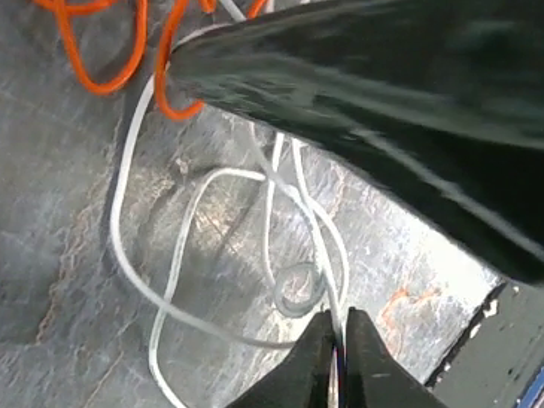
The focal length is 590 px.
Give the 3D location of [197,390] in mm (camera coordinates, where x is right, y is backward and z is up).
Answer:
(-19, -154, -49)

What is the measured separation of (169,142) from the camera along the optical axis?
14.0 centimetres

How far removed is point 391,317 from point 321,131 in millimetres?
107

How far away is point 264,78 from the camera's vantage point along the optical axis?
3.47 inches

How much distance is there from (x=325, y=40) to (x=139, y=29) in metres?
0.068

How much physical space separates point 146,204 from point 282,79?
0.213 feet

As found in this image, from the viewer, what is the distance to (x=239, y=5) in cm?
14.4

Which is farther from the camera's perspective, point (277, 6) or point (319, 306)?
point (319, 306)

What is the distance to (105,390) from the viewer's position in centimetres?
14.0

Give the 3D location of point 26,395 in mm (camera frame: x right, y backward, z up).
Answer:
(-53, -131, -42)

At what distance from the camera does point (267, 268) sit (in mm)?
160

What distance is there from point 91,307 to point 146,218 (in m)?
0.023

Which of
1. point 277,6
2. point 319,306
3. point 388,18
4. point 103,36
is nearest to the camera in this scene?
point 388,18

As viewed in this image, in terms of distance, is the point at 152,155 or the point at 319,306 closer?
the point at 152,155

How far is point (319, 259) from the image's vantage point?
0.163 m

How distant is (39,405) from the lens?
0.434 ft

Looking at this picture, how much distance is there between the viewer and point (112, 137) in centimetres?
13.3

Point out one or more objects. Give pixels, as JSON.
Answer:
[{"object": "white cable", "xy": [118, 215]}, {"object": "orange cable", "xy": [90, 84]}]
